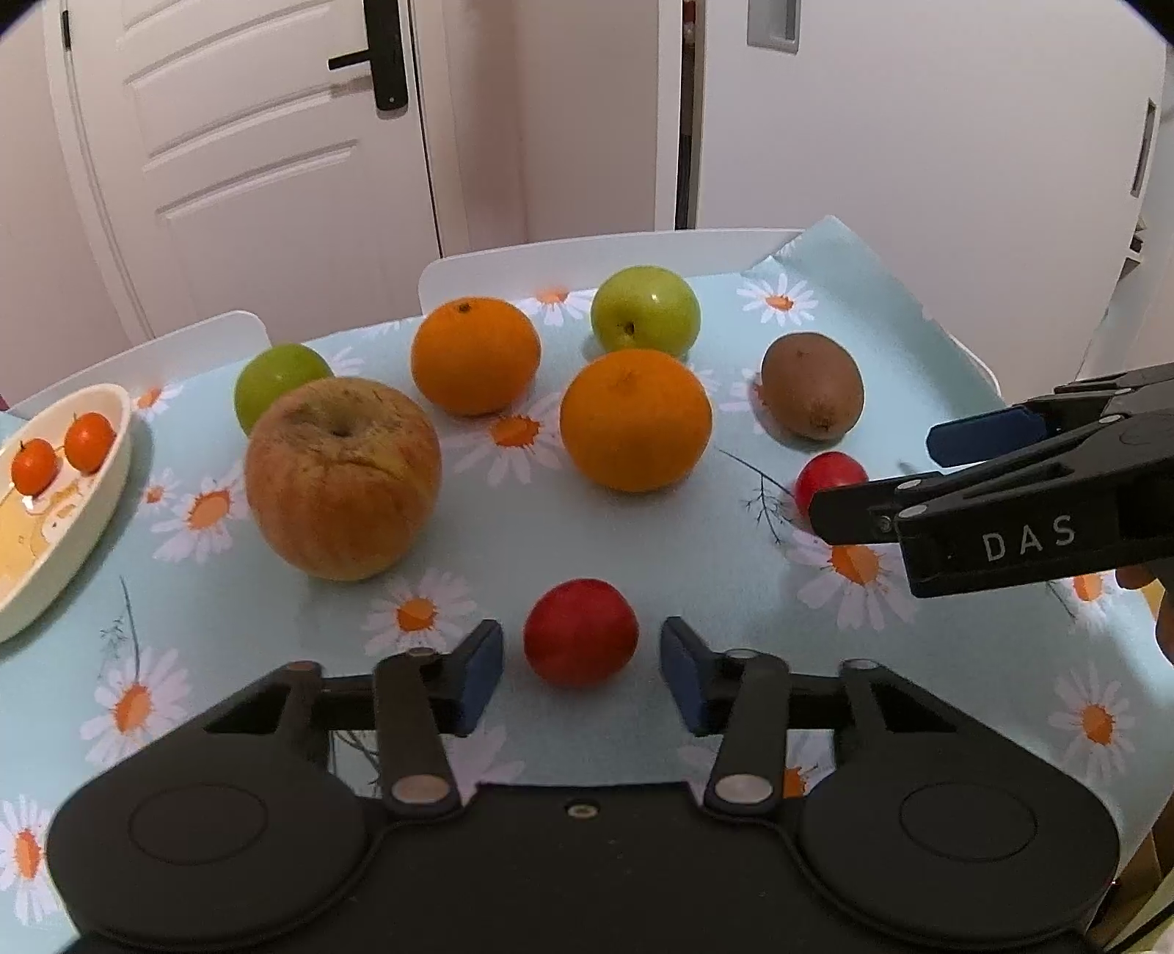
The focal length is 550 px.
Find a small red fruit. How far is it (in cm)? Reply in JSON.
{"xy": [580, 632], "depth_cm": 14.0}
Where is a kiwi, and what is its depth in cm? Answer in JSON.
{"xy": [811, 384], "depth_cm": 21.8}
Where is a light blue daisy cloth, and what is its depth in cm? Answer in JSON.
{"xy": [513, 529], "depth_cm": 20.6}
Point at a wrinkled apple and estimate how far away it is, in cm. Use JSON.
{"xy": [343, 478], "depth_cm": 15.0}
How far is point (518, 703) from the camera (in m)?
0.159
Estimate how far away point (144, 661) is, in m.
0.161
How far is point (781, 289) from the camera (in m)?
0.329
